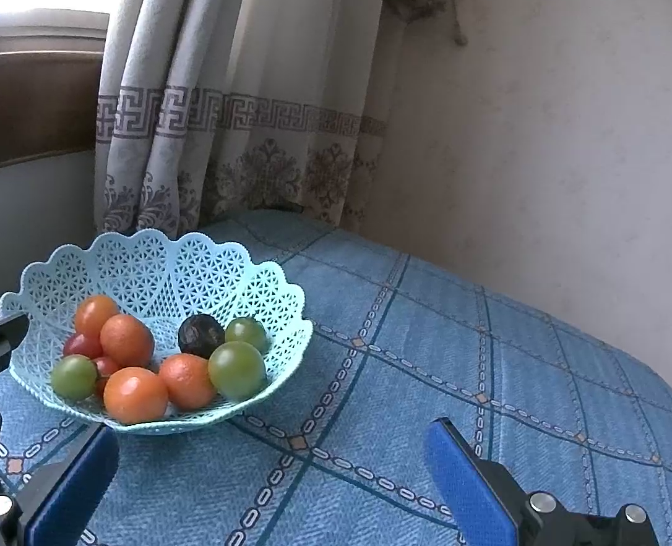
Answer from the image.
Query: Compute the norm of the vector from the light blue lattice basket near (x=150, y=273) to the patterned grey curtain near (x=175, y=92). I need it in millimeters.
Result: Approx. 167 mm.
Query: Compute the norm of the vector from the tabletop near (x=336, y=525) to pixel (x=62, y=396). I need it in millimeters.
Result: Approx. 175 mm.
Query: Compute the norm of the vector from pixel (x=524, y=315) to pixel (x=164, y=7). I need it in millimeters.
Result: Approx. 578 mm.
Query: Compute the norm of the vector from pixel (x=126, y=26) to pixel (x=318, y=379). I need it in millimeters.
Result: Approx. 356 mm.
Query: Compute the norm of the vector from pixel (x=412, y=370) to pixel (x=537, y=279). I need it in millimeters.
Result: Approx. 975 mm.
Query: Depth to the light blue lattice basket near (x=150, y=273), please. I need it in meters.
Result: Approx. 0.308 m.
